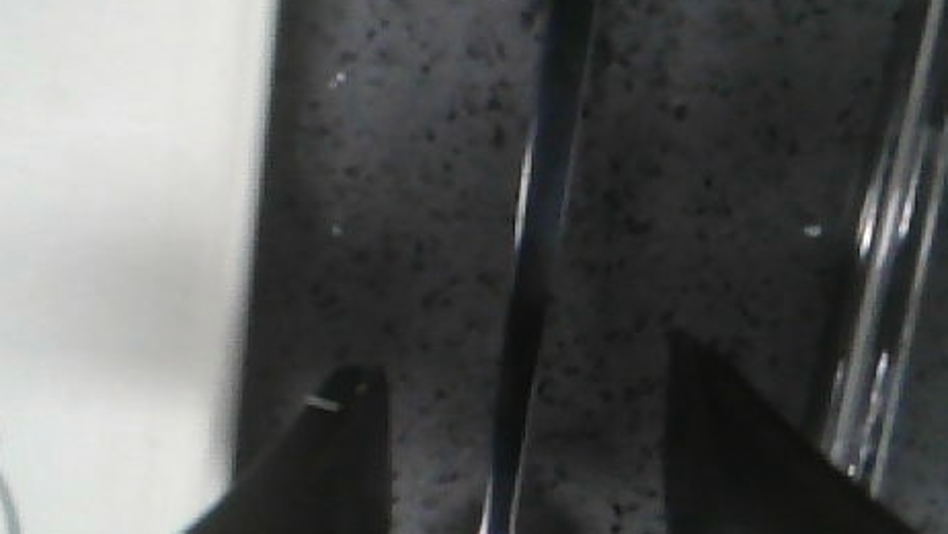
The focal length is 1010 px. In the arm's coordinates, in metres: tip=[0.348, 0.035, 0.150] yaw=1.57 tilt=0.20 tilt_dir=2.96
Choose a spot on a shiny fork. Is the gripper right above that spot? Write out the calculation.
Shiny fork: at (550, 165)
Spot straight below the gripper: (529, 340)
Error right in the image ≈ 0.004 m
Error up in the image ≈ 0.026 m
Image right, in the arm's axes = (cos(yaw), sin(yaw)) = (cos(1.57), sin(1.57)) = (0.001, 1.000)
Image up, in the arm's axes = (-sin(yaw), cos(yaw)) = (-1.000, 0.001)
Move = error right × image right + error up × image up = 0.004 × (0.001, 1.000) + 0.026 × (-1.000, 0.001) = (-0.026, 0.004) m
Goal = tip + move = (0.348, 0.035) + (-0.026, 0.004) = (0.322, 0.039) m
Length of the move = √((-0.026)² + 0.004²) = 0.026 m
Lined up (within 0.02 m)? 0.026 ≥ 0.02, so no
